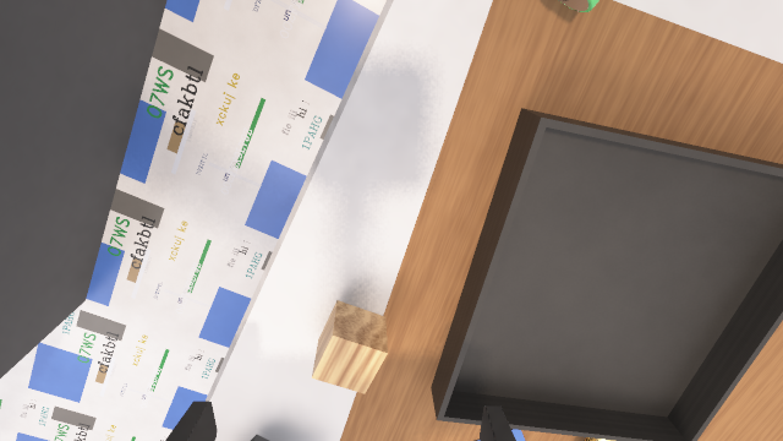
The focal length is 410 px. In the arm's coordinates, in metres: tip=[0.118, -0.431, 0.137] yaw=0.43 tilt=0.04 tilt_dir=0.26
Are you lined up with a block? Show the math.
Block: pixel (350, 348)
Going straight down, the gripper lands at: (355, 304)
Error right in the image ≈ -0.001 m
Error up in the image ≈ -0.004 m
Image right, in the arm's axes = (cos(yaw), sin(yaw)) = (cos(0.43), sin(0.43)) = (0.909, 0.417)
Image up, in the arm's axes = (-sin(yaw), cos(yaw)) = (-0.417, 0.909)
Move = error right * image right + error up * image up = -0.001 * (0.909, 0.417) + (-0.004) * (-0.417, 0.909) = (0.001, -0.004) m
Goal = tip + move = (0.118, -0.431) + (0.001, -0.004) = (0.119, -0.435) m
Length of the move = sqrt(0.001^2 + (-0.004)^2) = 0.004 m
Lined up (within 0.02 m)? 0.004 < 0.02, so yes
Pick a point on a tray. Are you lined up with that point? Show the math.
Tray: pixel (614, 284)
Going straight down, the gripper lands at: (355, 304)
Error right in the image ≈ 0.107 m
Error up in the image ≈ 0.011 m
Image right, in the arm's axes = (cos(yaw), sin(yaw)) = (cos(0.43), sin(0.43)) = (0.909, 0.417)
Image up, in the arm's axes = (-sin(yaw), cos(yaw)) = (-0.417, 0.909)
Move = error right * image right + error up * image up = 0.107 * (0.909, 0.417) + 0.011 * (-0.417, 0.909) = (0.093, 0.055) m
Goal = tip + move = (0.118, -0.431) + (0.093, 0.055) = (0.211, -0.376) m
Length of the move = sqrt(0.093^2 + 0.055^2) = 0.108 m
Lined up (within 0.02 m)? 0.108 >= 0.02, so no
